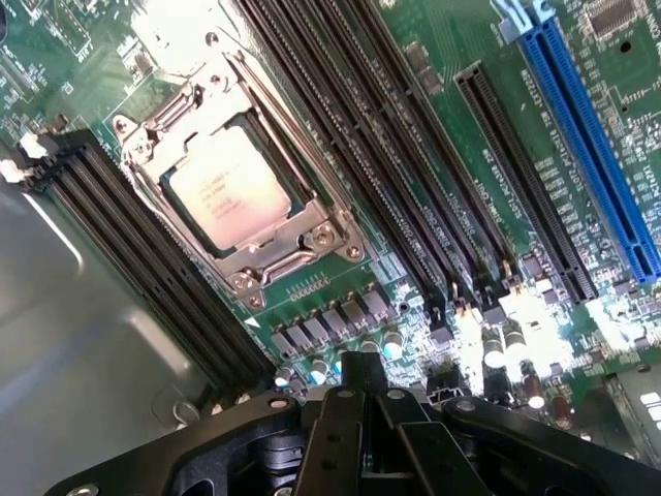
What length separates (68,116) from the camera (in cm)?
17.5

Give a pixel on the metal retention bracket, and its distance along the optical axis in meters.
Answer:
(309, 243), 0.169 meters

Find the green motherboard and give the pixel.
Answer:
(434, 40)

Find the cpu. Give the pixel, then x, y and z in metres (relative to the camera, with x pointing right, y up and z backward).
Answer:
[226, 190], at (-0.041, 0.025, -0.161)

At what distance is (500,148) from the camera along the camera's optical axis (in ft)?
0.419

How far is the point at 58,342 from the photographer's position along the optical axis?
17.7 centimetres

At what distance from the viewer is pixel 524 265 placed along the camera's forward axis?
0.152 metres

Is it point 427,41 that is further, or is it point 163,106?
point 163,106

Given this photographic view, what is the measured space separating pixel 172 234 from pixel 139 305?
0.054 metres

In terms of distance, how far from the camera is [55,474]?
0.516ft

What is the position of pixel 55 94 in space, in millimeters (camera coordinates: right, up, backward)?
(-118, 68, -172)

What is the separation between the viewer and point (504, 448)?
91 millimetres

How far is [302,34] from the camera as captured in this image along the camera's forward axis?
0.438 ft

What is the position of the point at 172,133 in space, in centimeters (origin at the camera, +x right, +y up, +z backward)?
(-6.1, 4.7, -15.8)

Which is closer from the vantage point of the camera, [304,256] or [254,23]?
[254,23]

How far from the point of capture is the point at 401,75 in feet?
0.435

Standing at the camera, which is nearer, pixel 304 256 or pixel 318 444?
pixel 318 444

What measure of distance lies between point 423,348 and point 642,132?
112 millimetres

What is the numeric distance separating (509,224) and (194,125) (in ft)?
0.403

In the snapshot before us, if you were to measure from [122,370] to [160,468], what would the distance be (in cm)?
13.9
